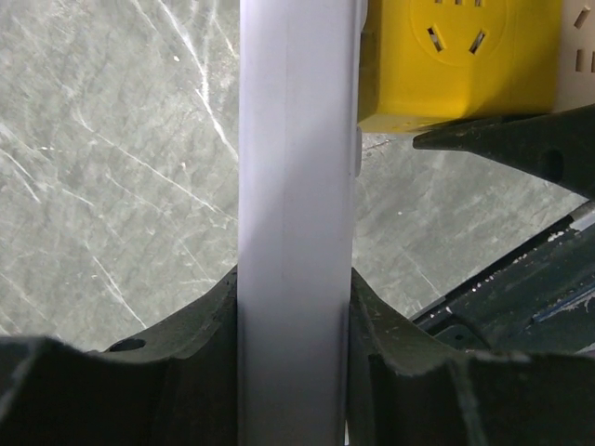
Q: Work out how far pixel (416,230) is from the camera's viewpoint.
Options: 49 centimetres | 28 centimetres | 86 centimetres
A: 28 centimetres
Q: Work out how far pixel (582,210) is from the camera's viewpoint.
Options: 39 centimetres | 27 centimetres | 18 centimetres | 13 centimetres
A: 27 centimetres
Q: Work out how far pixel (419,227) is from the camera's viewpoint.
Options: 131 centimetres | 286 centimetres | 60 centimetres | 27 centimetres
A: 27 centimetres
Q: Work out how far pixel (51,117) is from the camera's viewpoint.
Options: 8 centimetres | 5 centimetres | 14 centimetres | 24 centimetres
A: 24 centimetres
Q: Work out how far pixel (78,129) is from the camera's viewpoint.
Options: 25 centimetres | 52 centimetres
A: 25 centimetres
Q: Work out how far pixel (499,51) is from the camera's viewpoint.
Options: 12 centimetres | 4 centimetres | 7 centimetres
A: 12 centimetres
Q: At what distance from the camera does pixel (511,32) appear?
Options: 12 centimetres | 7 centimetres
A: 12 centimetres
